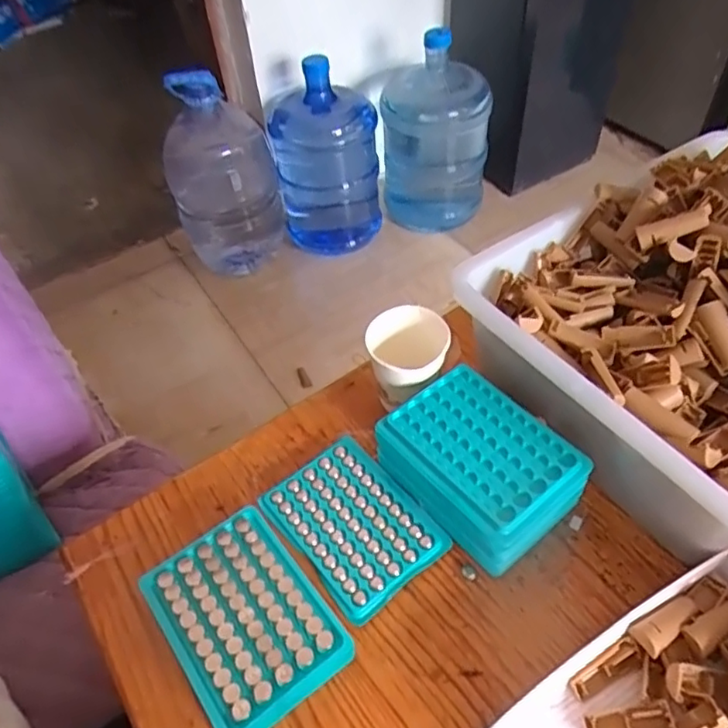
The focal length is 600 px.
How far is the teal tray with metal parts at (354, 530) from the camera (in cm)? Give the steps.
Opposite edges: (301, 467), (405, 585)
Actual span ≈ 12.1 cm
Span in pixels = √((405 − 301)² + (585 − 467)²) = 157 px
Depth = focal length × actual span ÷ span in pixels = 600 × 12.1 ÷ 157 = 46.2 cm
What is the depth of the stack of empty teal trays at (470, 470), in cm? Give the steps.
Opposite edges: (417, 393), (551, 529)
Actual span ≈ 14.4 cm
Span in pixels = √((551 − 417)² + (529 − 393)²) = 191 px
Depth = focal length × actual span ÷ span in pixels = 600 × 14.4 ÷ 191 = 45.2 cm
